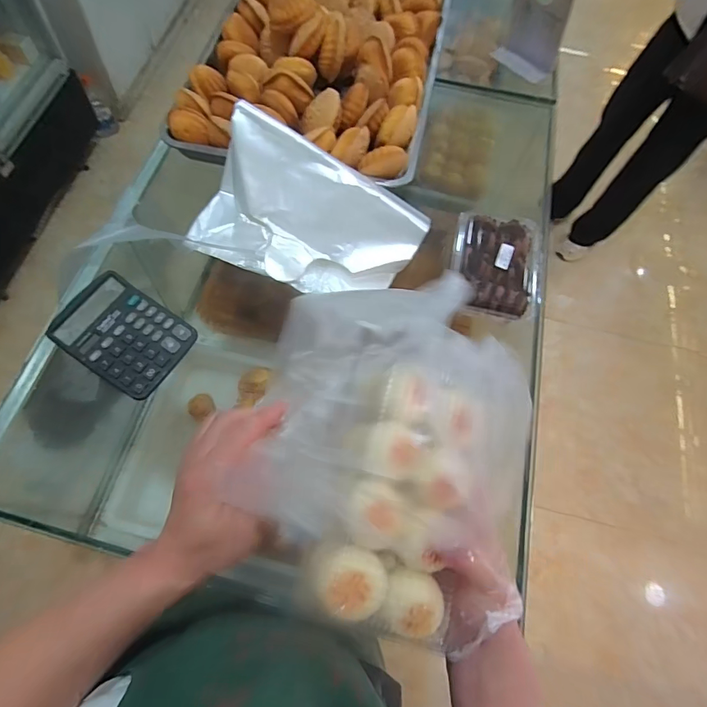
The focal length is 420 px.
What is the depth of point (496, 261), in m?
0.561
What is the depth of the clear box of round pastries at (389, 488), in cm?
32.3
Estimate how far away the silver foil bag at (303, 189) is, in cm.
59.7
